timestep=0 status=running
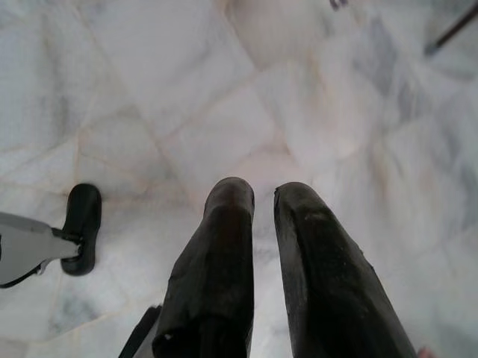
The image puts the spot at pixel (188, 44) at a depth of 0.690 metres.
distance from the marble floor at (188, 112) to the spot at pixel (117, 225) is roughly 0.291 metres
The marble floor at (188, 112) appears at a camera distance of 0.676 metres.
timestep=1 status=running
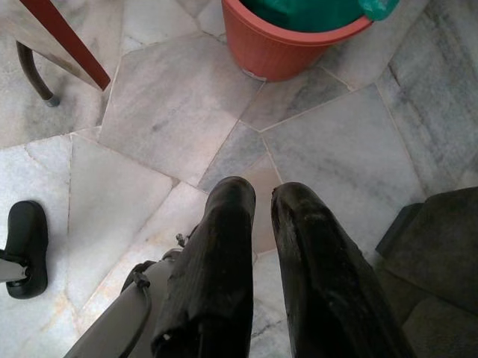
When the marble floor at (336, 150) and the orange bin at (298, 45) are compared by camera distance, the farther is the marble floor.
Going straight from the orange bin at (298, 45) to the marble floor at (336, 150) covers 0.329 metres.
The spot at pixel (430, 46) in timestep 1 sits 0.679 metres from the camera.
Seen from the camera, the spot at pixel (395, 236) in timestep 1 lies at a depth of 0.612 metres.
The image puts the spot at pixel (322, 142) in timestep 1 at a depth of 0.656 metres.
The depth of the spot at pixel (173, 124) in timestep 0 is 0.672 metres.
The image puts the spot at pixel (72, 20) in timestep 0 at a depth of 0.681 metres.
